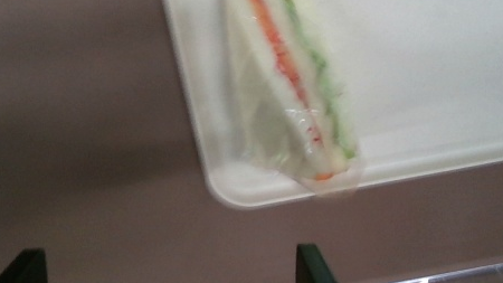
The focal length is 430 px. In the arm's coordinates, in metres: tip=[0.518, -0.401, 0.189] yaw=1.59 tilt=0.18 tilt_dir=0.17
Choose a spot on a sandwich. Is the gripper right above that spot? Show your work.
Sandwich: pixel (291, 74)
Spot straight below the gripper: (205, 101)
Gap right in the picture ≈ 0.063 m
Gap up in the picture ≈ 0.022 m
Picture right, in the arm's axes = (cos(yaw), sin(yaw)) = (cos(1.59), sin(1.59)) = (-0.019, 1.000)
Picture up, in the arm's axes = (-sin(yaw), cos(yaw)) = (-1.000, -0.019)
Move = gap right × picture right + gap up × picture up = 0.063 × (-0.019, 1.000) + 0.022 × (-1.000, -0.019) = (-0.023, 0.063) m
New position = tip + move = (0.518, -0.401) + (-0.023, 0.063) = (0.495, -0.338) m
Distance to move = √((-0.023)² + 0.063²) = 0.067 m
Lined up (within 0.02 m)? 0.067 ≥ 0.02, so no
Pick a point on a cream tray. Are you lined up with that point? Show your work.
Cream tray: pixel (449, 3)
Spot straight below the gripper: (205, 101)
Gap right in the picture ≈ 0.178 m
Gap up in the picture ≈ 0.070 m
Picture right, in the arm's axes = (cos(yaw), sin(yaw)) = (cos(1.59), sin(1.59)) = (-0.019, 1.000)
Picture up, in the arm's axes = (-sin(yaw), cos(yaw)) = (-1.000, -0.019)
Move = gap right × picture right + gap up × picture up = 0.178 × (-0.019, 1.000) + 0.070 × (-1.000, -0.019) = (-0.073, 0.177) m
New position = tip + move = (0.518, -0.401) + (-0.073, 0.177) = (0.445, -0.224) m
Distance to move = √((-0.073)² + 0.177²) = 0.191 m
Lined up (within 0.02 m)? 0.191 ≥ 0.02, so no
